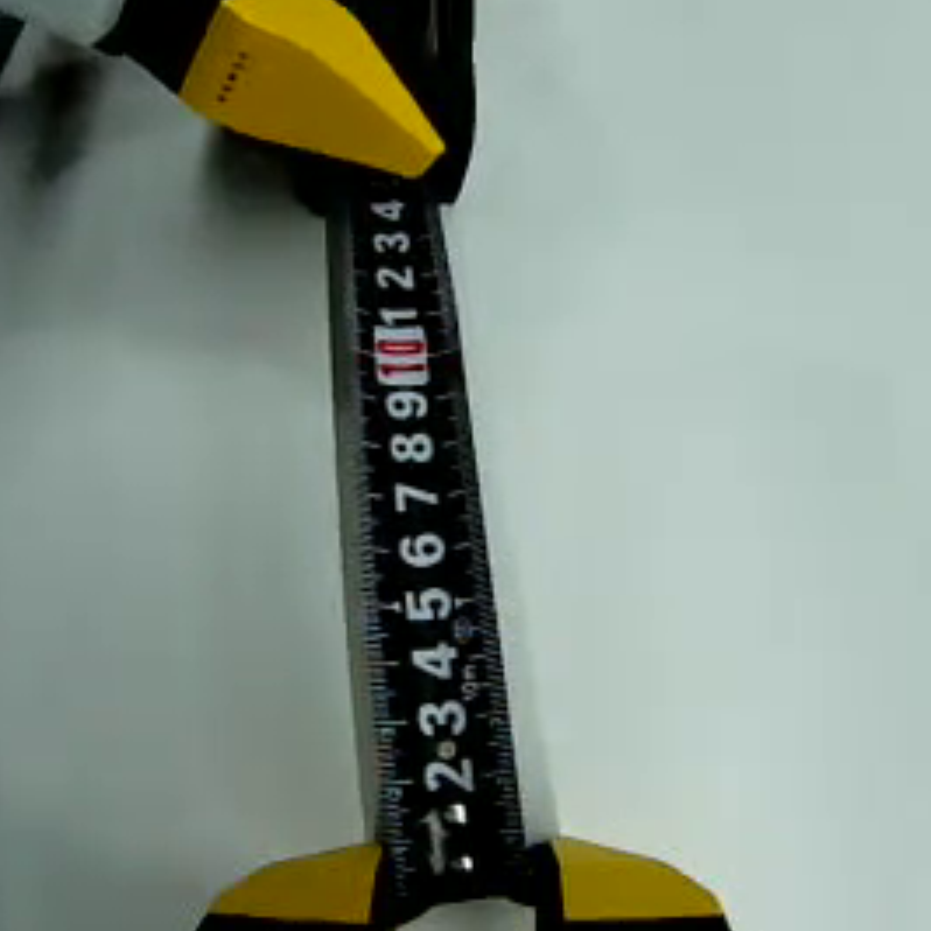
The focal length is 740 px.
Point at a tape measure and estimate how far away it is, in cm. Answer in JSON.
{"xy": [425, 603], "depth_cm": 12.0}
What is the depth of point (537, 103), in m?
0.180
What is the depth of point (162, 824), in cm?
12.3
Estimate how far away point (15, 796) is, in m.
0.123
